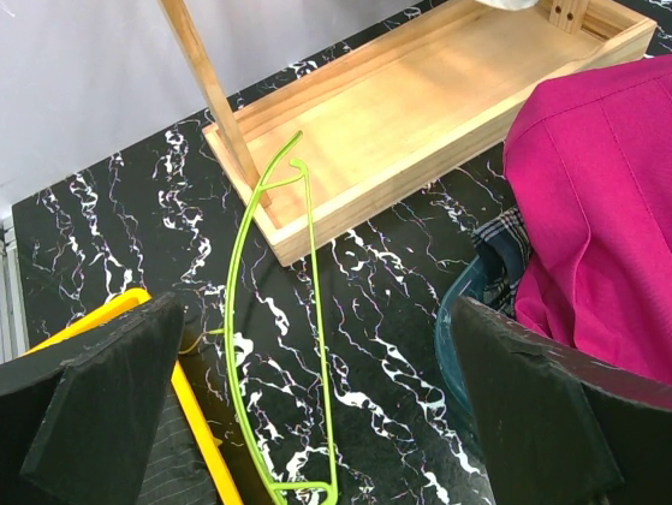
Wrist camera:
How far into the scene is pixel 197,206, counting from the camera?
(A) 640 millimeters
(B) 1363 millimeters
A
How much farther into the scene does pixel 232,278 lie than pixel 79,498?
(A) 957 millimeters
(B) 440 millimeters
B
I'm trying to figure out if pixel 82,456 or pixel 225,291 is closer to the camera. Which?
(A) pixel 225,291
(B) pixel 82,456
B
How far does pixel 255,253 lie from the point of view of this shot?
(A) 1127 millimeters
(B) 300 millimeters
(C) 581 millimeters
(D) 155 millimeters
C
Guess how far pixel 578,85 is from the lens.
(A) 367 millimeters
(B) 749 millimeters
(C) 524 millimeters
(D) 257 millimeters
A
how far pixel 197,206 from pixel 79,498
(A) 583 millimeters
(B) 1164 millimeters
A
